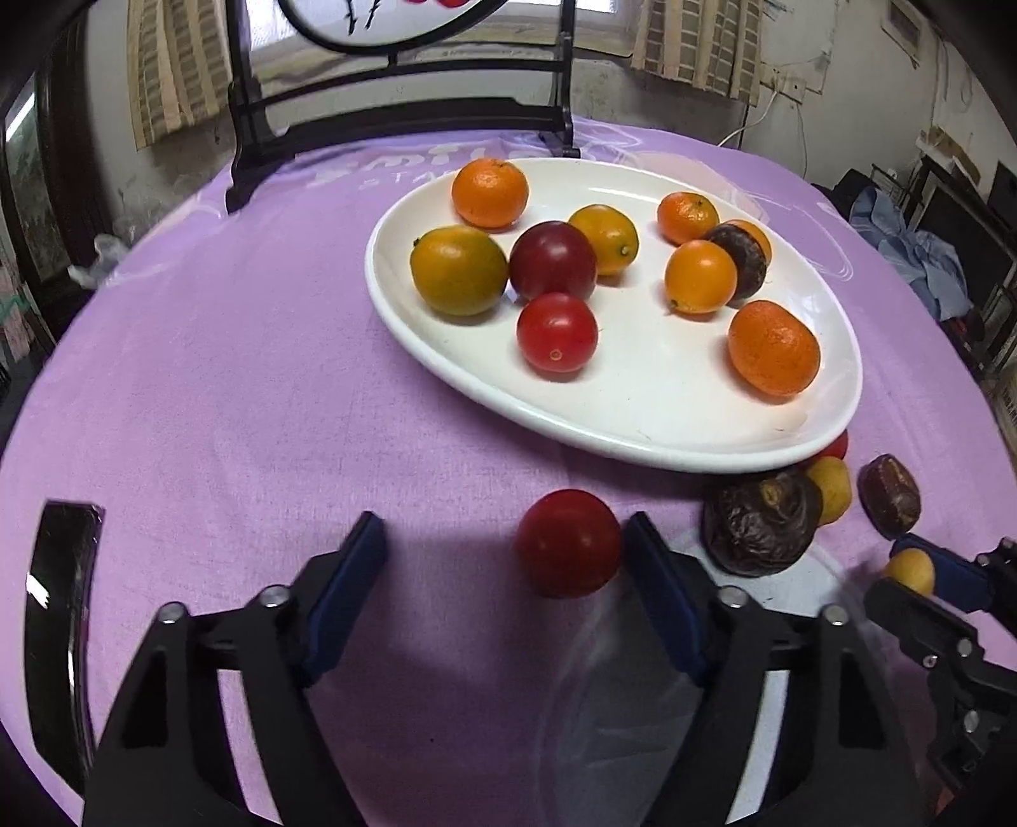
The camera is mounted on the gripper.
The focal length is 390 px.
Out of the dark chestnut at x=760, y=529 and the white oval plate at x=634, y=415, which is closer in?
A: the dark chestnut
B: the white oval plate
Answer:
A
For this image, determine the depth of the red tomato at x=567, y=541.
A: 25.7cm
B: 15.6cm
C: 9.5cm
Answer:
C
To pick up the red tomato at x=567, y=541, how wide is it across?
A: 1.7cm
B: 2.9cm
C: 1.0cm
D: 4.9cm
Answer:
B
